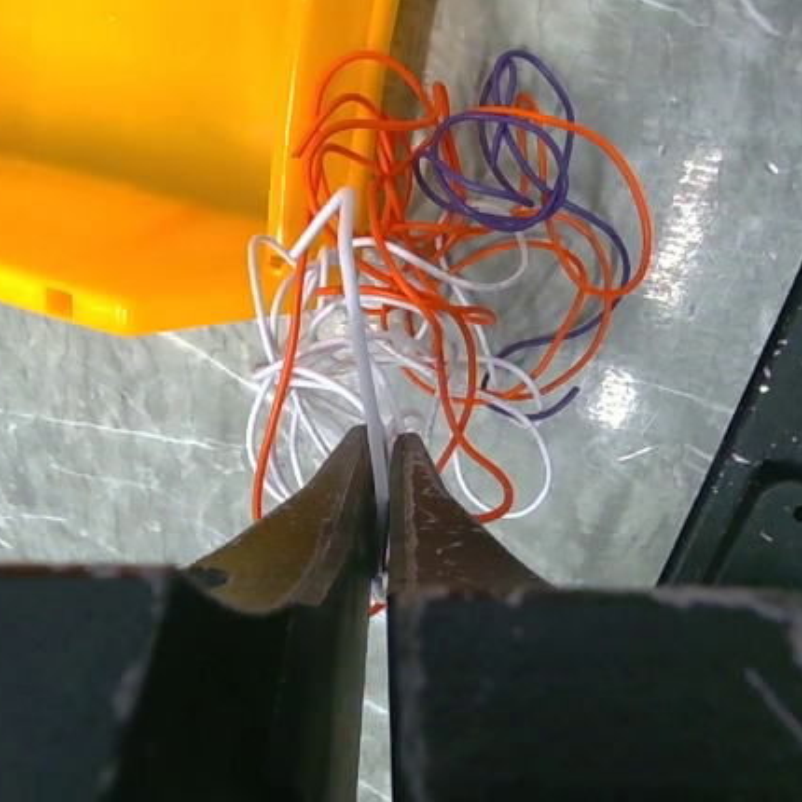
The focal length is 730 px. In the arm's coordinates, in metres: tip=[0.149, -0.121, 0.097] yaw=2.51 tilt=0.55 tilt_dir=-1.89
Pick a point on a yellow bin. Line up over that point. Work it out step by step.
Yellow bin: pixel (69, 88)
Spot straight below the gripper: (445, 334)
Offset right in the image: about -0.122 m
Offset up in the image: about 0.068 m
Image right, in the arm's axes = (cos(yaw), sin(yaw)) = (cos(2.51), sin(2.51)) = (-0.807, 0.590)
Image up, in the arm's axes = (-sin(yaw), cos(yaw)) = (-0.590, -0.807)
Move = offset right * image right + offset up * image up = -0.122 * (-0.807, 0.590) + 0.068 * (-0.590, -0.807) = (0.058, -0.127) m
New position = tip + move = (0.149, -0.121) + (0.058, -0.127) = (0.207, -0.248) m
Length of the move = sqrt(0.058^2 + (-0.127)^2) = 0.140 m
Already lined up (within 0.02 m)? 0.140 >= 0.02, so no
